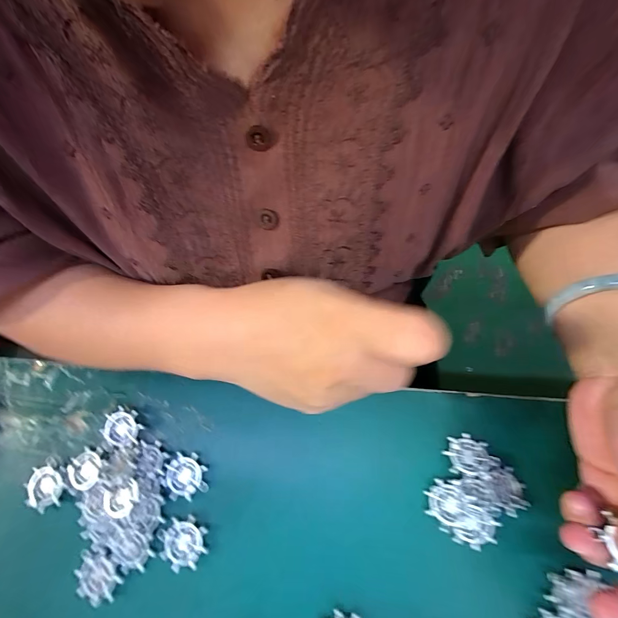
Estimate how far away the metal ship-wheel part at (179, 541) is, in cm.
21.7
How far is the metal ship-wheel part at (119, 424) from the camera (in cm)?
24.4
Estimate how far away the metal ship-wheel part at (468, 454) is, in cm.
22.9
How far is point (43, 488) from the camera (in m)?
0.230
